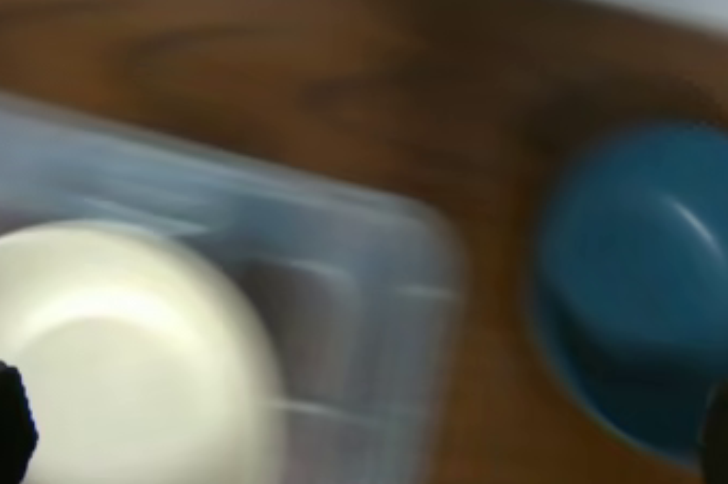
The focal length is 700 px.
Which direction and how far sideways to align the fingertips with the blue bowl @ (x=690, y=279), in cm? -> 19.9 to the right
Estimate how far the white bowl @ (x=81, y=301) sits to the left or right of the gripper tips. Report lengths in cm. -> 13.0 to the left
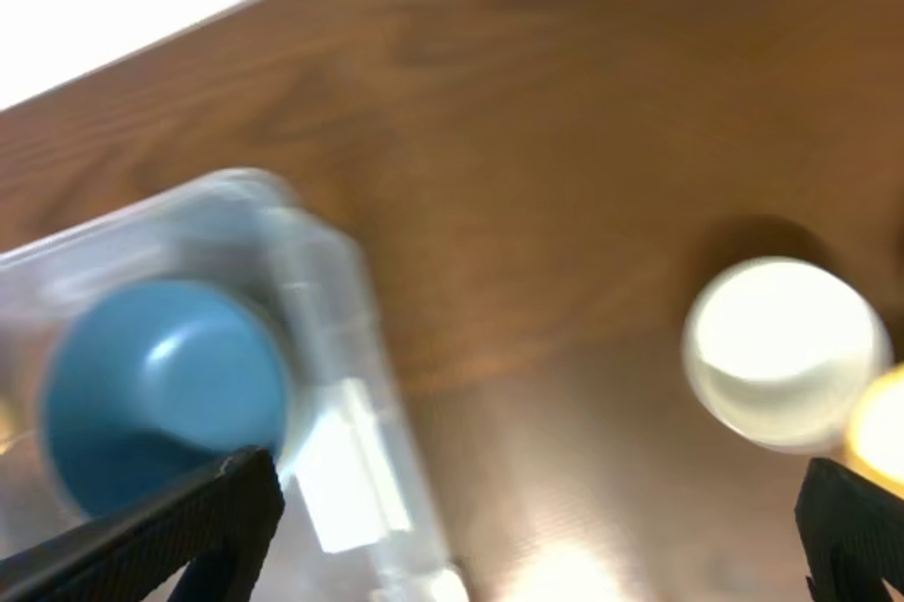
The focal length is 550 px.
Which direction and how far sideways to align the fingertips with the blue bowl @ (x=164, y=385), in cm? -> 27.5 to the left
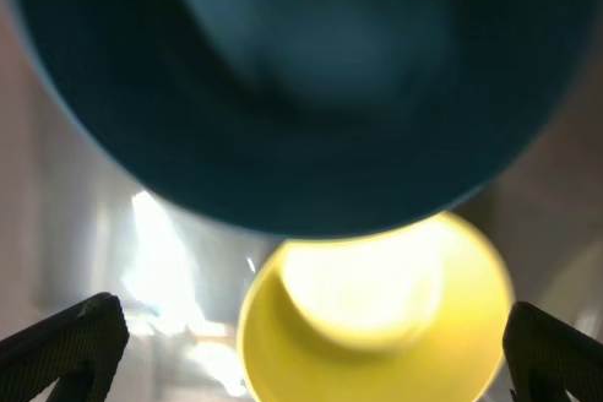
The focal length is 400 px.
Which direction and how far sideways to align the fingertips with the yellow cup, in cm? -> 5.0 to the right
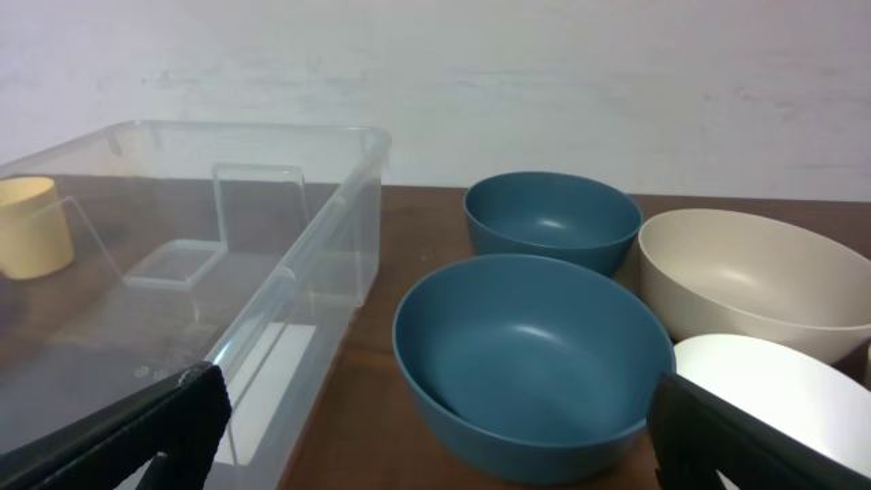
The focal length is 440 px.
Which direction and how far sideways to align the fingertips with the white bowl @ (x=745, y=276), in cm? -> 29.2 to the right
